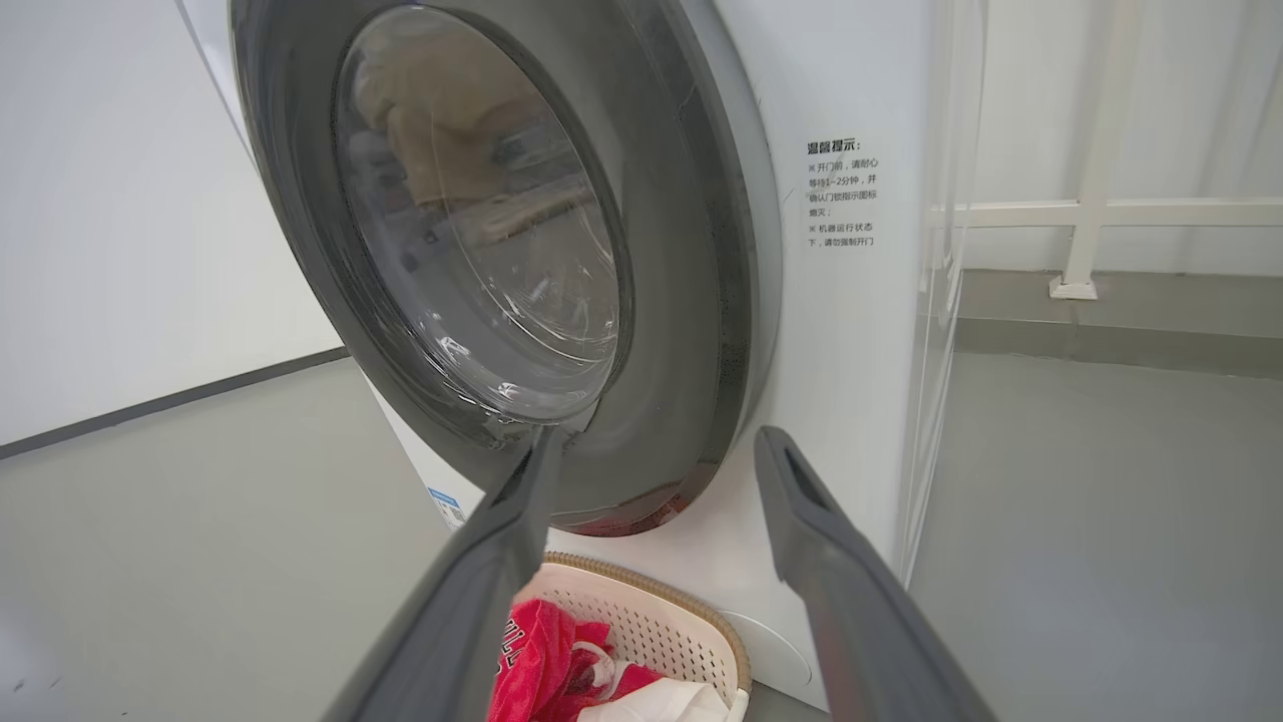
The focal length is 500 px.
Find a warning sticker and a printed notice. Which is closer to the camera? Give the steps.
Warning sticker: at (447, 504), depth ≈ 70.6 cm
Printed notice: at (844, 199), depth ≈ 22.9 cm
Depths: 22.9 < 70.6
Closer to the camera: printed notice
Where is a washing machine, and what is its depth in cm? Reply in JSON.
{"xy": [616, 194], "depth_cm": 24.4}
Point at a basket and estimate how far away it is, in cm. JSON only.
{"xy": [675, 638], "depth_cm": 48.8}
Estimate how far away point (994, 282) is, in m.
0.977
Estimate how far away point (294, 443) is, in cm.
115.6
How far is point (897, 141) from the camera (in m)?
0.207
